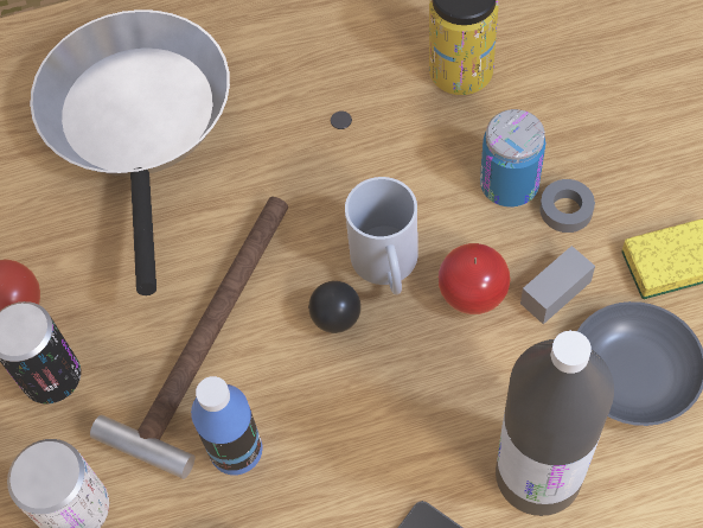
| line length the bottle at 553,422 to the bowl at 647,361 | 32cm. |
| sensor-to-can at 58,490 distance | 112cm. |
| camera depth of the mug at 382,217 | 134cm. |
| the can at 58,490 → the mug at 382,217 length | 46cm. |
